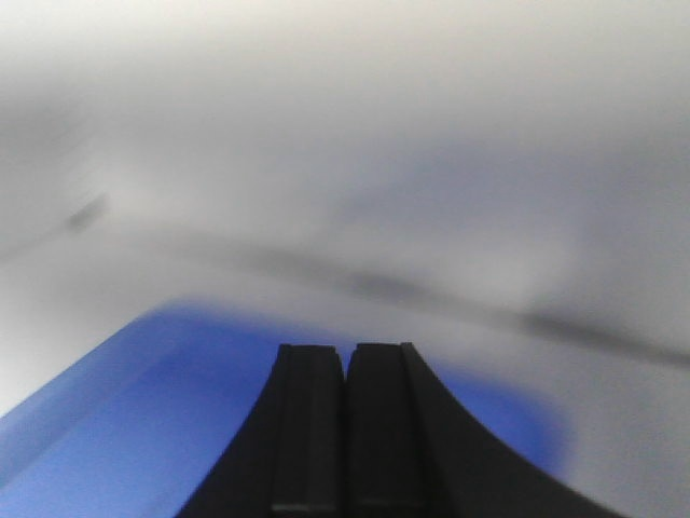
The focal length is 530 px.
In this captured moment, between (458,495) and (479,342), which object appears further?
(479,342)

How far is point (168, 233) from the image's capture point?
612 mm

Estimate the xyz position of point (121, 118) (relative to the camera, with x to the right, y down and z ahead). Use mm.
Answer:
(-239, -134, 578)

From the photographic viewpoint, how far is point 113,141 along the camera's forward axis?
0.597 meters

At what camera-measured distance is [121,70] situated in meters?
0.550

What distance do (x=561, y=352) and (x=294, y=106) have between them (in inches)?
11.63

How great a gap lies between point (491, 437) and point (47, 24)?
651 mm

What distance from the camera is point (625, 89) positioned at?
0.340m

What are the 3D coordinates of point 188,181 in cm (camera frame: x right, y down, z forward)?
(-16.5, -6.5, 56.6)

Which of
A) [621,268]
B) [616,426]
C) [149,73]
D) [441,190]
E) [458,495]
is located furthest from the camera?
[149,73]

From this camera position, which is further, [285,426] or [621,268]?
[621,268]

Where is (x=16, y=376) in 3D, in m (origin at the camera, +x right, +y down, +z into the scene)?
(-0.253, 0.103, 0.417)

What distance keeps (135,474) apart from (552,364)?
11.44 inches

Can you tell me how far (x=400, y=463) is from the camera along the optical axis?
0.262 feet

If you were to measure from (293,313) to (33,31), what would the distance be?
429 mm

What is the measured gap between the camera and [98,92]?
579 millimetres

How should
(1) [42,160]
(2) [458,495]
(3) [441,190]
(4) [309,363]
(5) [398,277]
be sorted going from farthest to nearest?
(1) [42,160]
(5) [398,277]
(3) [441,190]
(4) [309,363]
(2) [458,495]

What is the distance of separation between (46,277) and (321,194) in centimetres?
30.1

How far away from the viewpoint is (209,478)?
0.072 metres

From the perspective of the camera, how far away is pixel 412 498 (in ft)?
0.239

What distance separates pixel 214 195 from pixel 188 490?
1.023ft

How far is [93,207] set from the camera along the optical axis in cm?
65.3

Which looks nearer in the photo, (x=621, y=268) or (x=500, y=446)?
(x=500, y=446)
